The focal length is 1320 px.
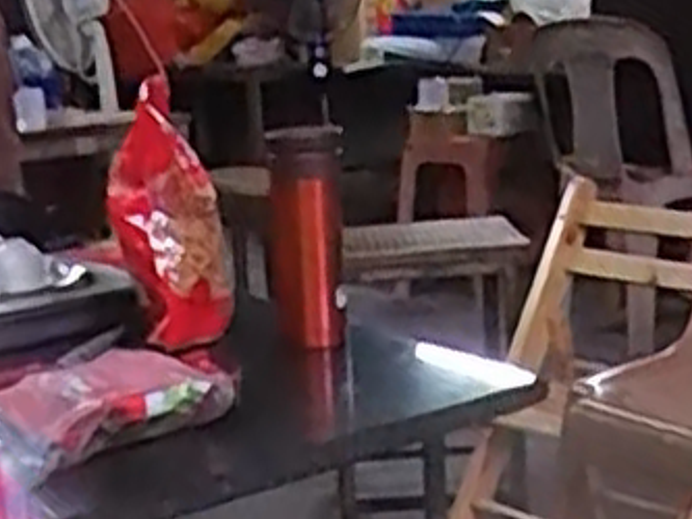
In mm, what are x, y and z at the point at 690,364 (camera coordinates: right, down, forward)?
(376, 114, 1441)

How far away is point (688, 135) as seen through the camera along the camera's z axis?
8.151 feet

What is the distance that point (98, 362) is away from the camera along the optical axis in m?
1.04

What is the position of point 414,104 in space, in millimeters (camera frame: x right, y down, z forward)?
(153, -346, 2944)

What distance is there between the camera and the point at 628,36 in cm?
234.6

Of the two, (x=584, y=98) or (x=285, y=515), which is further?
(x=584, y=98)

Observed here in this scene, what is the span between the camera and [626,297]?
8.817 feet

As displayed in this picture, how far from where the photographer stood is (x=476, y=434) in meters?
1.81

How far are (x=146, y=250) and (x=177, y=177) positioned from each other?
0.08 meters

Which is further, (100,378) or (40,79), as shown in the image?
(40,79)

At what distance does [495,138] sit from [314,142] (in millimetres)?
1672

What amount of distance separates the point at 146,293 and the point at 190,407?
31.2 centimetres

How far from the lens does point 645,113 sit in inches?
96.93

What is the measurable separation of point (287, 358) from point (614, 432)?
1.107 feet

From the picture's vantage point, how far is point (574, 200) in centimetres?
186.1

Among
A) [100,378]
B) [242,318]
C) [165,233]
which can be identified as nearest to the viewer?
[100,378]

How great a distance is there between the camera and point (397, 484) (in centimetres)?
190.8

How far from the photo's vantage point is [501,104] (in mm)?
2759

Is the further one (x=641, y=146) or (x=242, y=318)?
(x=641, y=146)

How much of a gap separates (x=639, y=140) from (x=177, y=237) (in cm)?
151.2

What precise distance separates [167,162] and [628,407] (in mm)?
515

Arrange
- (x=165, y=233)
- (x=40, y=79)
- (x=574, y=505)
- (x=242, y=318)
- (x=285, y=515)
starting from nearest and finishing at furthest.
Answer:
1. (x=165, y=233)
2. (x=242, y=318)
3. (x=574, y=505)
4. (x=285, y=515)
5. (x=40, y=79)

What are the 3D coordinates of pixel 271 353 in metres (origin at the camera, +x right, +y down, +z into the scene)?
(-0.074, 0.093, 1.303)
